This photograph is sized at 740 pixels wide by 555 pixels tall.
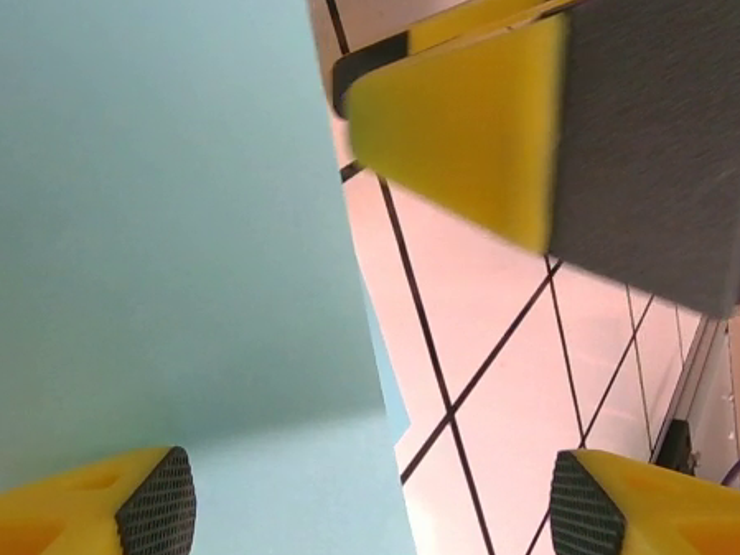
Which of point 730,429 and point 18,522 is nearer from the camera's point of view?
point 18,522

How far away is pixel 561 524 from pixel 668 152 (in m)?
0.055

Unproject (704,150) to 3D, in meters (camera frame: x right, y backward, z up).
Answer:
(0.048, -0.093, 0.018)

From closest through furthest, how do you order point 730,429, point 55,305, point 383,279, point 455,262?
point 55,305
point 383,279
point 455,262
point 730,429

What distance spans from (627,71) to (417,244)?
130mm

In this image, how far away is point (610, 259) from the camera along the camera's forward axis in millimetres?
100

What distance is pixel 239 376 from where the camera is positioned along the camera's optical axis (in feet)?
0.325

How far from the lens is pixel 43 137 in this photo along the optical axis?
0.278 feet

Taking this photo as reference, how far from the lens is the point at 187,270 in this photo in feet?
0.303

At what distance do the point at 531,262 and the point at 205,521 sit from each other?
8.46 inches

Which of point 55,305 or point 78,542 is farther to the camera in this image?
point 55,305

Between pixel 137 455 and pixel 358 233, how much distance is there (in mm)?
114

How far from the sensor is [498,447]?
0.272 m

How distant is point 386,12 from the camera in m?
0.198

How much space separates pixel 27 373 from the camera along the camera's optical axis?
0.090 meters

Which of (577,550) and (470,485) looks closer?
(577,550)

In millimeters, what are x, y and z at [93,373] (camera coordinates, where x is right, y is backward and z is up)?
(-39, -92, -13)

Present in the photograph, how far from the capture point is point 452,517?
0.802ft

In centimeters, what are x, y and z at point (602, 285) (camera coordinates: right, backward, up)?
(12.9, -36.5, -0.4)

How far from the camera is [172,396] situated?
96 millimetres

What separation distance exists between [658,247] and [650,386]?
0.391 meters

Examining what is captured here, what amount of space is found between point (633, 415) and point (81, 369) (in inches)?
15.65

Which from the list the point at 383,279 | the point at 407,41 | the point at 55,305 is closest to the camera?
the point at 55,305
